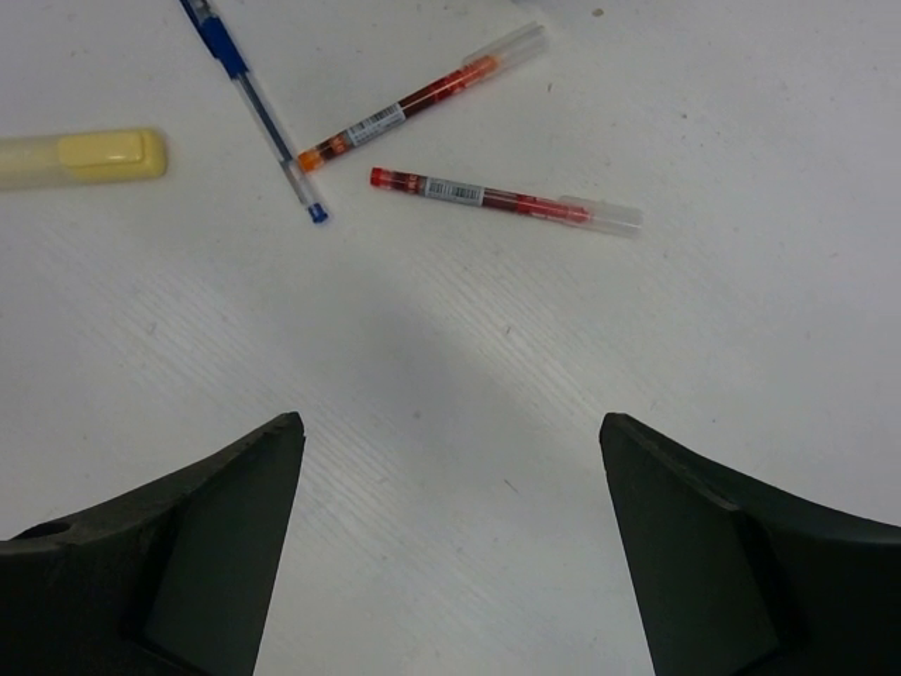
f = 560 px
If the camera pans left, will the yellow highlighter at (x=123, y=154) drift toward the middle of the frame?
yes
A sideways reach starts at the blue pen at (x=286, y=155) and ends at the yellow highlighter at (x=123, y=154). Which image direction is that, left or right?
left
Turning the photo upside down by flipping it top to bottom, on which side would the blue pen at (x=286, y=155) appear, right or left?
left
